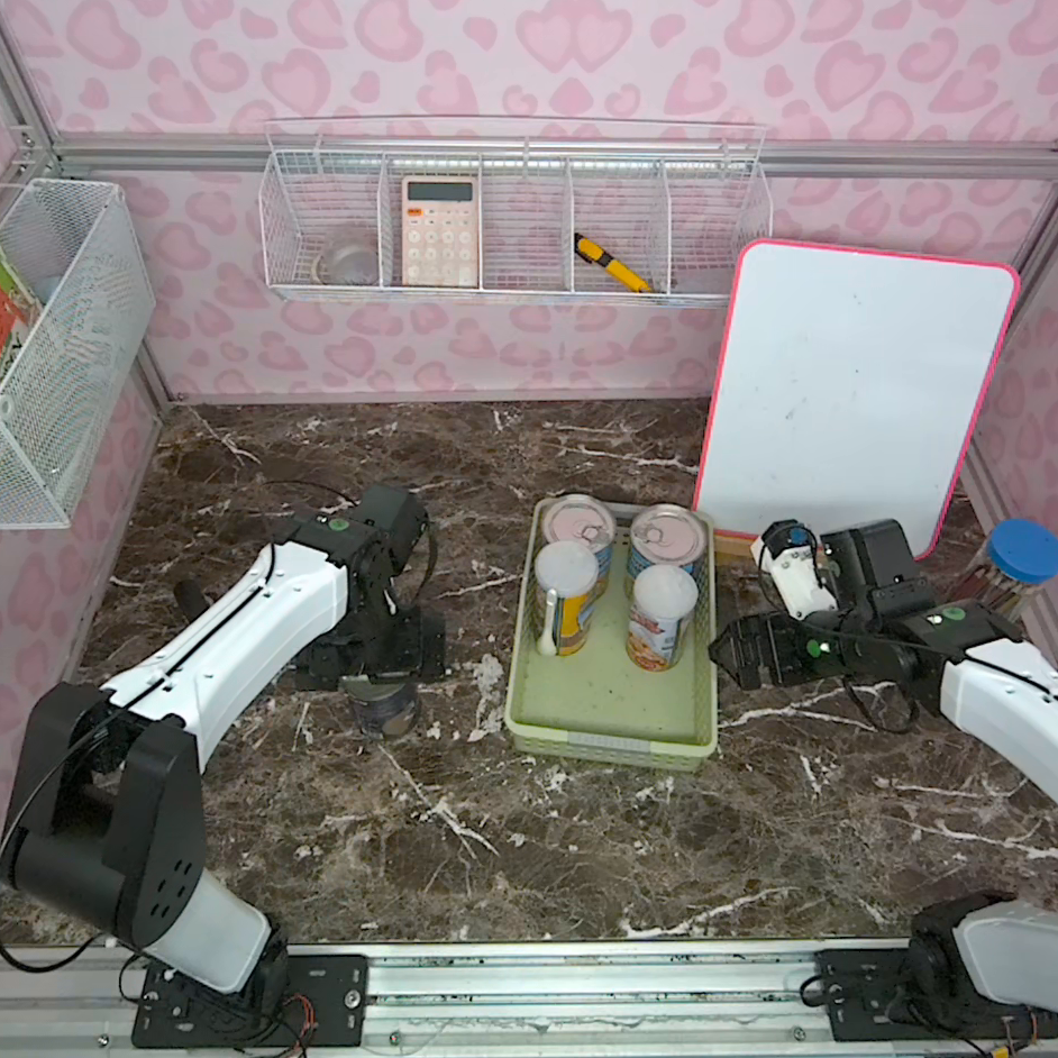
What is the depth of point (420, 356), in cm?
122.1
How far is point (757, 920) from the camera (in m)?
0.79
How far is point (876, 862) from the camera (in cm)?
82.4
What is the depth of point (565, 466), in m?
1.15
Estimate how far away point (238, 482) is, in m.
1.14
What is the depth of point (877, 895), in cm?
80.5
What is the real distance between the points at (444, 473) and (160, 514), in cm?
37.7
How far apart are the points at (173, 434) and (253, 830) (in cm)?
58.9
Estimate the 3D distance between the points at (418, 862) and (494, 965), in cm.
11.6
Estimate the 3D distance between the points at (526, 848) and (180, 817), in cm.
47.2
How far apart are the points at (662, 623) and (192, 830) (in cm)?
52.8
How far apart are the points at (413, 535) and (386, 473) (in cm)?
41.4
